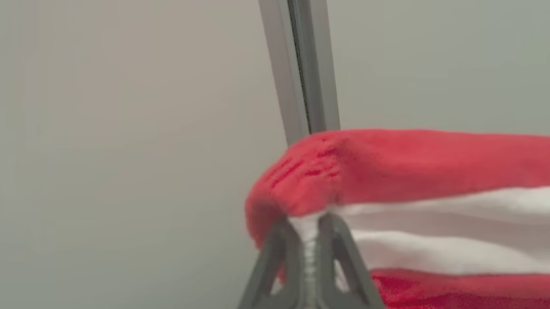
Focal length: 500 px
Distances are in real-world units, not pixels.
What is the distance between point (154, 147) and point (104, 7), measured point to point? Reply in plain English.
distance from point (154, 147) to point (104, 7) is roughly 118 millimetres
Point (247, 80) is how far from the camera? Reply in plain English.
Point (247, 80) appears at a camera distance of 459 millimetres.
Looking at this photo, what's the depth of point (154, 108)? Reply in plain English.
From the lens, point (154, 108) is about 423 millimetres away.
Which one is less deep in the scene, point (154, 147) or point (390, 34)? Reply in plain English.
Point (154, 147) and point (390, 34) differ in depth, and the closer of them is point (154, 147).
